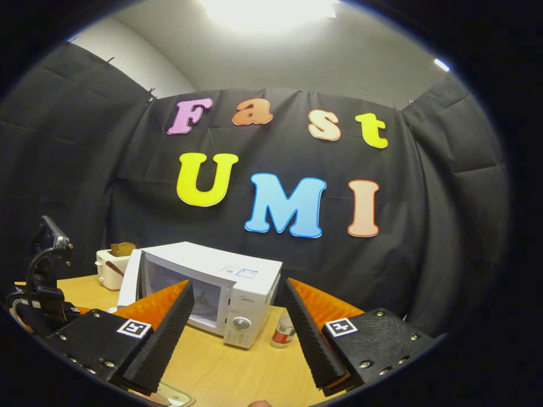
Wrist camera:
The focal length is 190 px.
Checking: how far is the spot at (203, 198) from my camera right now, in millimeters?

902 millimeters

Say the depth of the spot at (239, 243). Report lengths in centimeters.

86.8 centimeters

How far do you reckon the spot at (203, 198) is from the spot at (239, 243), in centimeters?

32.7 centimeters

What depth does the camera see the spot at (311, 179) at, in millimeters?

885 millimeters

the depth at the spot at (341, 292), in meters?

0.748 meters

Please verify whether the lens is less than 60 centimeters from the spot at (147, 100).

no

